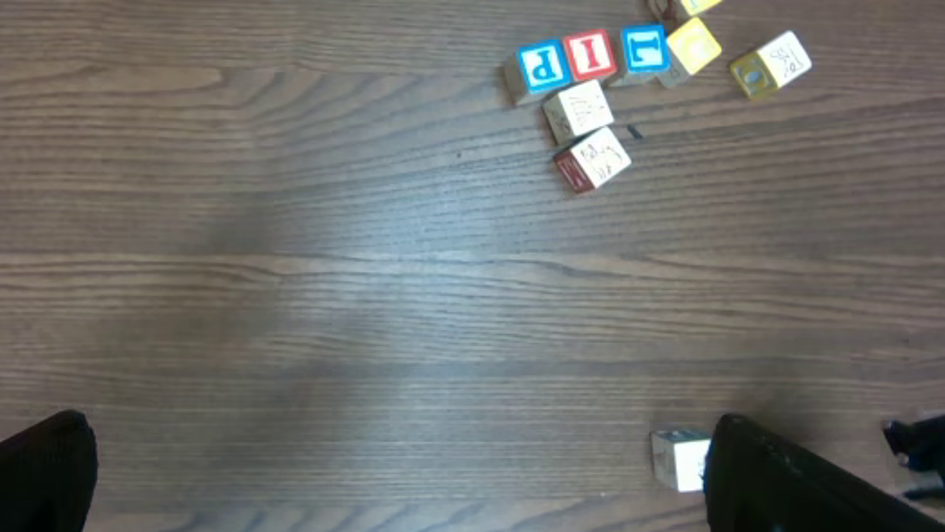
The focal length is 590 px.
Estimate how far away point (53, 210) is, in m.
0.368
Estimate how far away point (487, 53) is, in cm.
40.5
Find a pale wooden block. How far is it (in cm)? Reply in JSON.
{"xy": [579, 112], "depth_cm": 37.6}
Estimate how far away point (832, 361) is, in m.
0.416
